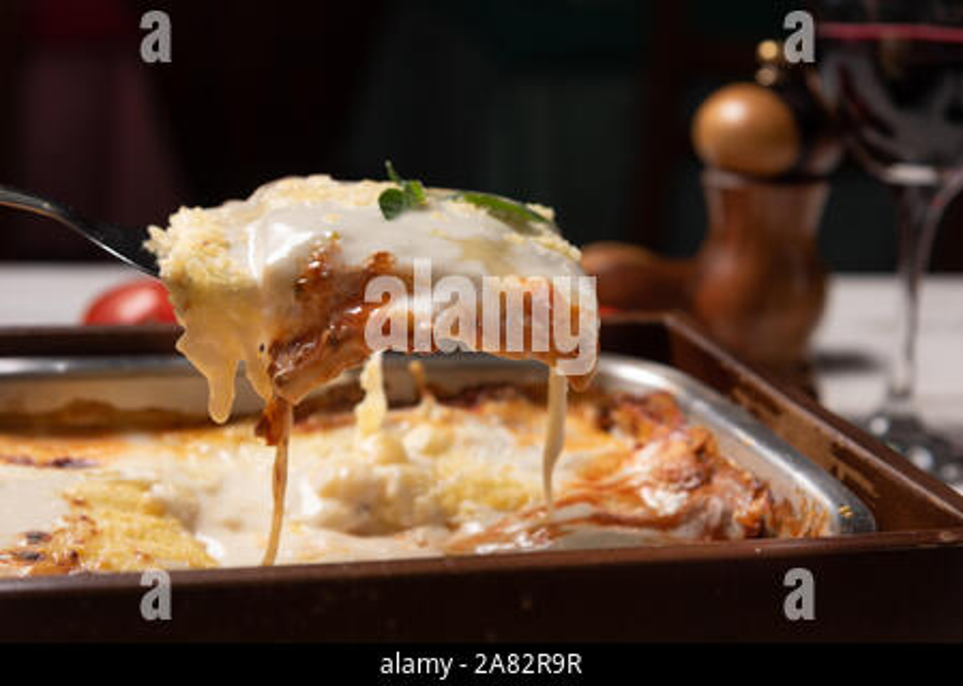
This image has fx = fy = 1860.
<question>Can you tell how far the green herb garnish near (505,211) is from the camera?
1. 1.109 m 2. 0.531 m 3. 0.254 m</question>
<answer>2. 0.531 m</answer>
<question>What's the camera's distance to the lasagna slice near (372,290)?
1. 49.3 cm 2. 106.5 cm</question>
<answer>1. 49.3 cm</answer>
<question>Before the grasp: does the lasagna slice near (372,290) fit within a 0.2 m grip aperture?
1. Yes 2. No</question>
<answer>1. Yes</answer>
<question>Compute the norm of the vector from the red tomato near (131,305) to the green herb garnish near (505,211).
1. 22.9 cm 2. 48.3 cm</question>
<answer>1. 22.9 cm</answer>
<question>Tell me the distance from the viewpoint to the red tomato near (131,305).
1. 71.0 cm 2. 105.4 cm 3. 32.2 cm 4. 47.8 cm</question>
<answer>1. 71.0 cm</answer>
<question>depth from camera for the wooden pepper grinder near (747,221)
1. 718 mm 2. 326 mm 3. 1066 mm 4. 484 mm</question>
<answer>1. 718 mm</answer>
